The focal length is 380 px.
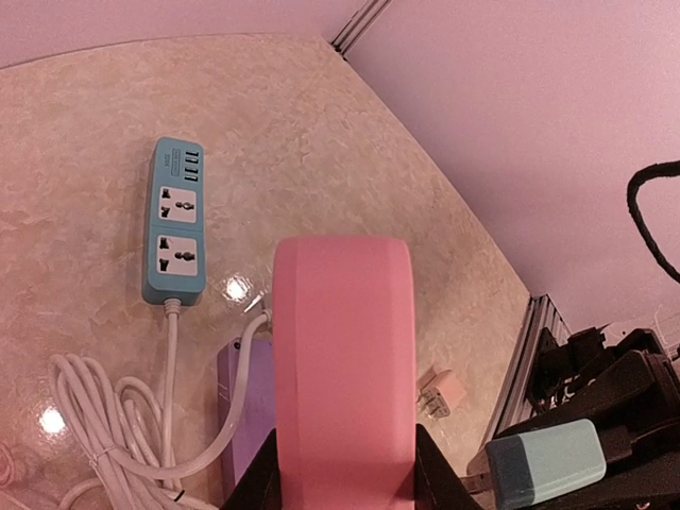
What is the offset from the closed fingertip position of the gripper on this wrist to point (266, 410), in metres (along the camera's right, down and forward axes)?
(-0.058, 0.067, 0.171)

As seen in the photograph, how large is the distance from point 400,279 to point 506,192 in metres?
0.739

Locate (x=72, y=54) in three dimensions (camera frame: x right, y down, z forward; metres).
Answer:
(-0.321, -0.240, 0.322)

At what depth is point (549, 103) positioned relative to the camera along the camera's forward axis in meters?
0.600

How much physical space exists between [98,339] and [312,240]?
245 millimetres

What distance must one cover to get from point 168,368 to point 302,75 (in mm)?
512

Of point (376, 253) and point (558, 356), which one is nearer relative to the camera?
point (376, 253)

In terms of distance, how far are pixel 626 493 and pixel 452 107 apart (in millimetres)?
754

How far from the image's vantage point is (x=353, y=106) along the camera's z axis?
62.6 centimetres

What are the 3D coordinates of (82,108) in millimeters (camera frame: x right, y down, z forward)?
(-272, -154, 308)

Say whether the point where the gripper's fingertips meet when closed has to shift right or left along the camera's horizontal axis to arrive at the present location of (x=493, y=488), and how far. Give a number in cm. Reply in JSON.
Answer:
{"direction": "right", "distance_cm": 4.9}

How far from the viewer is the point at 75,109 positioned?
303 millimetres

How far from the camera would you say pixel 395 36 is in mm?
717

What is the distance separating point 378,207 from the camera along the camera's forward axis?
525mm

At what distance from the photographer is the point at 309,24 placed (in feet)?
2.131

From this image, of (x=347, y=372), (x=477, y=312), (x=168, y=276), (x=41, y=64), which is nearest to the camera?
(x=347, y=372)

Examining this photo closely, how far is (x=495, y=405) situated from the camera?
1.583 feet

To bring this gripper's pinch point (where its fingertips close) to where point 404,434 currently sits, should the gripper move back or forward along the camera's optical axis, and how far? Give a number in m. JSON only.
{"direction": "back", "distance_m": 0.022}

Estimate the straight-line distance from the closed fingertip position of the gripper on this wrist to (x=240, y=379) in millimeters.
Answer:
173

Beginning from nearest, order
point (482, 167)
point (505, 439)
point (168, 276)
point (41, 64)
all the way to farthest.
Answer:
point (505, 439) → point (168, 276) → point (41, 64) → point (482, 167)

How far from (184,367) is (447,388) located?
0.937 feet

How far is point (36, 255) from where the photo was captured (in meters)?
0.231

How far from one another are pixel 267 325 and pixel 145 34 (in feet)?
1.366

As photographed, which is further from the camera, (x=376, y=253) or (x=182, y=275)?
(x=182, y=275)

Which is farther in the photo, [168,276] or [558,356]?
[558,356]

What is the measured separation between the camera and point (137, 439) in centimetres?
20.0

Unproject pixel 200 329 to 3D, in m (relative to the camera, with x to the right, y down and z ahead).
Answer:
(-0.118, 0.062, 0.296)
